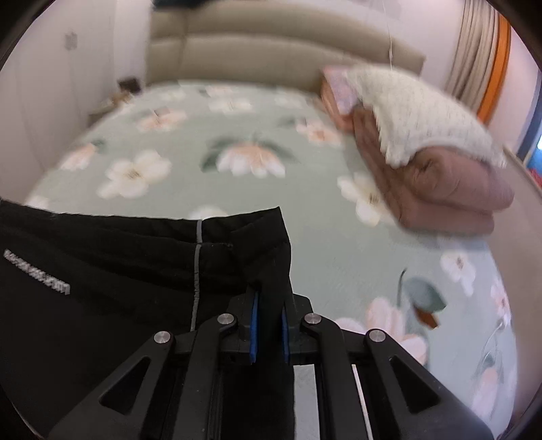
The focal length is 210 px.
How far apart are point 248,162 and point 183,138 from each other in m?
0.250

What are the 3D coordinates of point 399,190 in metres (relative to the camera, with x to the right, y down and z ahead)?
(0.335, -0.089, 0.462)

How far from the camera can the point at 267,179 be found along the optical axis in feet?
1.603

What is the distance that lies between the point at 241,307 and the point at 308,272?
27.8cm

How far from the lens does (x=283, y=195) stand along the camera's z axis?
1.519 ft

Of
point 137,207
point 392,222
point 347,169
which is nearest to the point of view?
point 137,207

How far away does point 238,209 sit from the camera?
0.415m

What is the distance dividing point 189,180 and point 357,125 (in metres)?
0.649

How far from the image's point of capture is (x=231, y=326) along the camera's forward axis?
0.070 meters

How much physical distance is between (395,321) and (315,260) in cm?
19.6

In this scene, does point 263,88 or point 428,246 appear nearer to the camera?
point 428,246

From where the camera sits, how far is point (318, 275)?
34.5cm

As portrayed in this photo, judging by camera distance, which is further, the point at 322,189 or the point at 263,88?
the point at 263,88

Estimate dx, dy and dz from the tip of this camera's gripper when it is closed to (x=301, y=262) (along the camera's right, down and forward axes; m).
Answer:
(0.052, 0.029, 0.229)

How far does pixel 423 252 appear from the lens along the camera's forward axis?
0.417m

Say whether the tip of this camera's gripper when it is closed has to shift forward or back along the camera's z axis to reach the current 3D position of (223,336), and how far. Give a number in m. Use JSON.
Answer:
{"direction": "back", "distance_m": 0.062}

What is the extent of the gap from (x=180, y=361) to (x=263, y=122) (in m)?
0.790

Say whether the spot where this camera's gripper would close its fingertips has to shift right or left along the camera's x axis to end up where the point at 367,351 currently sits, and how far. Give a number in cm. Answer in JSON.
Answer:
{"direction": "right", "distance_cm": 3.2}

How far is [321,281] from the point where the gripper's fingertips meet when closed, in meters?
0.234

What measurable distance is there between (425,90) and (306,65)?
2.634 ft

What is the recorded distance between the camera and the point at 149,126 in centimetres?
61.2

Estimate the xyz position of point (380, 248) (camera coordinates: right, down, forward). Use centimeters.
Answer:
(23.9, 5.2, 40.3)

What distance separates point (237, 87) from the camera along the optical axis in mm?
1022

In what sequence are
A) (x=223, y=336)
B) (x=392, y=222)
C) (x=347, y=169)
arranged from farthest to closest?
1. (x=347, y=169)
2. (x=392, y=222)
3. (x=223, y=336)

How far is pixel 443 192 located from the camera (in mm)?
395

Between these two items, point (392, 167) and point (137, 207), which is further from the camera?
point (392, 167)

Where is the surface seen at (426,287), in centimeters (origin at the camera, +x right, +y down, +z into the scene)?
(34.7, 14.0, 35.0)
